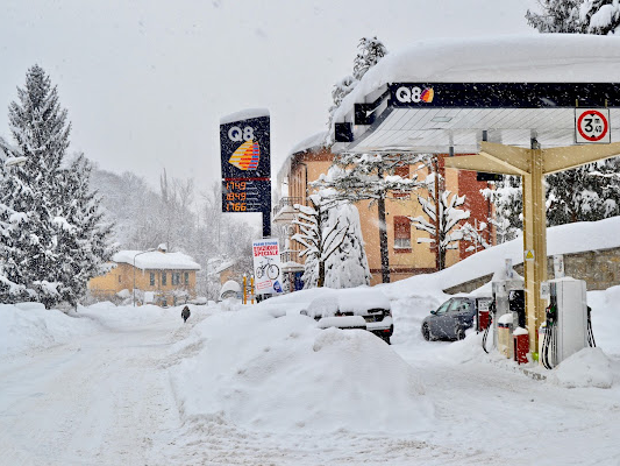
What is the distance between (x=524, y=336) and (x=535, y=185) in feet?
9.90

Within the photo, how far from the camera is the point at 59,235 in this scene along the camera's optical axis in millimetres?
36740

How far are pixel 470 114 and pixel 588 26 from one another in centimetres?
1611

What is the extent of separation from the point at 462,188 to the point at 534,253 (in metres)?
31.6

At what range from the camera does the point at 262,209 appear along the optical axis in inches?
964

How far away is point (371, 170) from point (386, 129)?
20.5 metres

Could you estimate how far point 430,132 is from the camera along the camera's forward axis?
1404cm

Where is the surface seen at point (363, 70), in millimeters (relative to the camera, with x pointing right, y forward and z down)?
(2887, 36296, -8756)

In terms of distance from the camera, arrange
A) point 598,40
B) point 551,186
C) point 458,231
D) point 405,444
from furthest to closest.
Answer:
point 458,231
point 551,186
point 598,40
point 405,444

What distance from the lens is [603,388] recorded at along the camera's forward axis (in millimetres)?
10686

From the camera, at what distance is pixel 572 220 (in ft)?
96.6

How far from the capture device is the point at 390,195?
4277 cm

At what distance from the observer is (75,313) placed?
129ft

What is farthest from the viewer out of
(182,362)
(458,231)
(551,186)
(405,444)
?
(458,231)

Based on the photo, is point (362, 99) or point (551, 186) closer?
point (362, 99)

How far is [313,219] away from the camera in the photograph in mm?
34631

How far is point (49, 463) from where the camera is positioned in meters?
7.15

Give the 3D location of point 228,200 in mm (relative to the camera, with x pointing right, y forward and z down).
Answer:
(-2985, 24599, -1174)

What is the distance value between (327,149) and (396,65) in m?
29.3

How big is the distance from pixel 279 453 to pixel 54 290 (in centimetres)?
3090

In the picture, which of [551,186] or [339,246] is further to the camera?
[339,246]

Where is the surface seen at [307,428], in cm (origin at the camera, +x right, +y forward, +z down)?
(-3, 837, 243)

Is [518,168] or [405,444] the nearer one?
[405,444]
